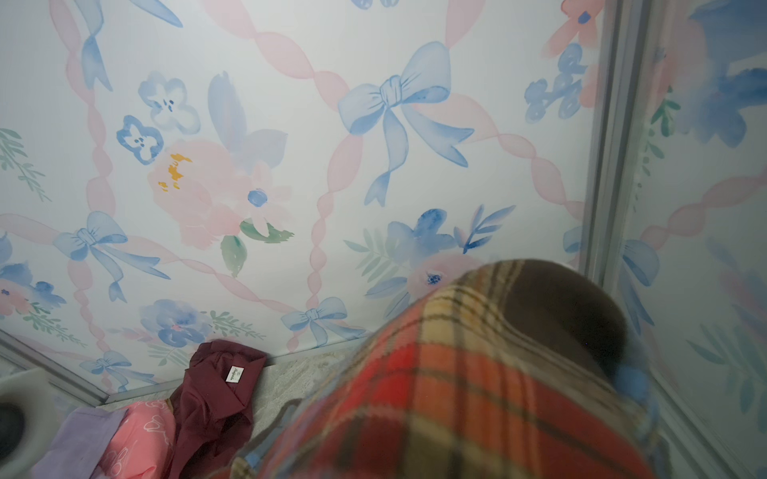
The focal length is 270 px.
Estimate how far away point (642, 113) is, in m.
0.303
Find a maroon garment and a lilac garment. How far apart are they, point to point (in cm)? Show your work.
Maroon garment: pixel (211, 403), depth ≈ 50.0 cm
Lilac garment: pixel (89, 428), depth ≈ 45.7 cm
Gap in the image plane ≈ 18.8 cm
Depth gap = 50.0 - 45.7 = 4.3 cm
Distance = √(gap in the image plane² + depth gap²) = √(18.8² + 4.3²) = 19.3 cm
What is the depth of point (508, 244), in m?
0.448
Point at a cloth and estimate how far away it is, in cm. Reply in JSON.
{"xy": [137, 454], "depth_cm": 41.3}
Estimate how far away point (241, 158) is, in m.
0.386
